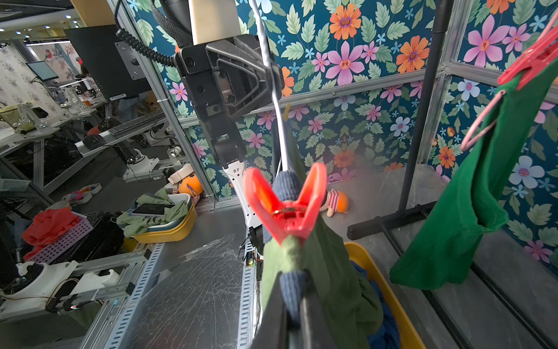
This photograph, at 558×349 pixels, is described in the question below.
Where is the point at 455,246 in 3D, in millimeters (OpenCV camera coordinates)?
(301, 129, 351)

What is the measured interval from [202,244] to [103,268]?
38.7 centimetres

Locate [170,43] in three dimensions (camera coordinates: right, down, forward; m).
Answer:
(-0.373, -0.371, 0.614)

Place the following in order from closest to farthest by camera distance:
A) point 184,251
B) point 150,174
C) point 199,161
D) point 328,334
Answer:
1. point 328,334
2. point 184,251
3. point 199,161
4. point 150,174

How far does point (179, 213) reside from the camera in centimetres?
76.2

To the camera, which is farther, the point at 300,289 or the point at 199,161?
the point at 199,161

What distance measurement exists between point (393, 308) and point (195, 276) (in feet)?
1.997

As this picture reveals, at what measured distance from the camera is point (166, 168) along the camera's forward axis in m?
1.239

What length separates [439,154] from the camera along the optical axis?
85.2 centimetres

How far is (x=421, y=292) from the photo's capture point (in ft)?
1.728

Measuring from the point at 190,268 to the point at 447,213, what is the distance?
76.4 centimetres

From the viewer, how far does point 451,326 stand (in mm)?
460

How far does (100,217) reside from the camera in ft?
4.250

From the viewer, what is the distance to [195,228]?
0.846m

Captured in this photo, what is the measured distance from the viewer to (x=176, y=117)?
72.4cm

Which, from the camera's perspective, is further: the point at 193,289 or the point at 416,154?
the point at 193,289

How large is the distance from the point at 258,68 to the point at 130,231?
2.720ft
